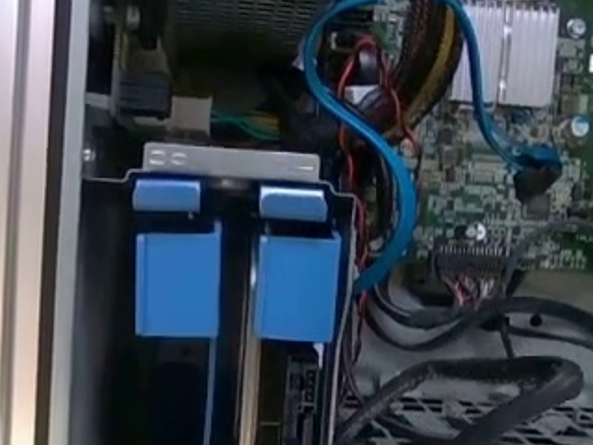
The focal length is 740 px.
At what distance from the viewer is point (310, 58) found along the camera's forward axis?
0.227 metres

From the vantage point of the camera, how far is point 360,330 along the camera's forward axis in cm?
32.8

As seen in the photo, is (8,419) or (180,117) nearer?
(180,117)

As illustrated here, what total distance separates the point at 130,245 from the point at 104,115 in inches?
1.39

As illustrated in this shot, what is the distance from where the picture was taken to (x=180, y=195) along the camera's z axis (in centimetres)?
17.7

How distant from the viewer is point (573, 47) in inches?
13.27

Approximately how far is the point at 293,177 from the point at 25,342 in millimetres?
185

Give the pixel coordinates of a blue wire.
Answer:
[404, 197]

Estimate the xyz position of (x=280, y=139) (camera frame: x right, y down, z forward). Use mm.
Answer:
(-6, -29, 266)

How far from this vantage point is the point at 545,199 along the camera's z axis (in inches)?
13.23

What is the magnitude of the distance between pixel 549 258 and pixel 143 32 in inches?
8.60

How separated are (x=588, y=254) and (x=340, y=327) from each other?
193mm

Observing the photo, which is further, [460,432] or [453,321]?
[453,321]

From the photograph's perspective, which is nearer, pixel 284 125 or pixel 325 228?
pixel 325 228

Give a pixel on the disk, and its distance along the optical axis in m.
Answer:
(243, 353), 0.191 m

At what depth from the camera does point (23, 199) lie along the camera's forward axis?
31.4 centimetres

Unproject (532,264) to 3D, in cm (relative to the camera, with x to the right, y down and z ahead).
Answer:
(10.6, 1.9, 33.9)

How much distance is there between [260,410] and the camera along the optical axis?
7.46 inches

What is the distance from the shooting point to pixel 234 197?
0.615 feet
